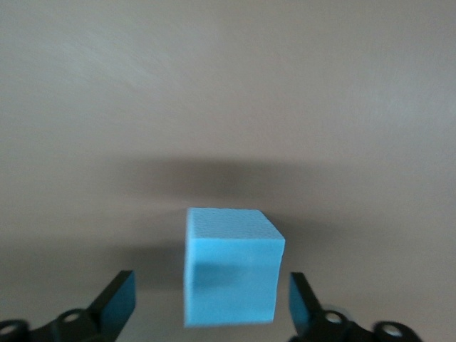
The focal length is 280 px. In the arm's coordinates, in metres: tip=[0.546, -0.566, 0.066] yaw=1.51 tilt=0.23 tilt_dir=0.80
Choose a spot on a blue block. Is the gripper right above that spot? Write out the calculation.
Blue block: pixel (232, 265)
Spot straight below the gripper: (212, 278)
Offset right in the image ~ 0.011 m
Offset up in the image ~ 0.012 m
Image right, in the arm's axes = (cos(yaw), sin(yaw)) = (cos(1.51), sin(1.51)) = (0.061, 0.998)
Image up, in the arm's axes = (-sin(yaw), cos(yaw)) = (-0.998, 0.061)
Move = offset right * image right + offset up * image up = 0.011 * (0.061, 0.998) + 0.012 * (-0.998, 0.061) = (-0.011, 0.012) m
New position = tip + move = (0.546, -0.566) + (-0.011, 0.012) = (0.535, -0.554) m
Length of the move = sqrt((-0.011)**2 + 0.012**2) = 0.016 m
Lined up (within 0.02 m)? 0.016 < 0.02, so yes
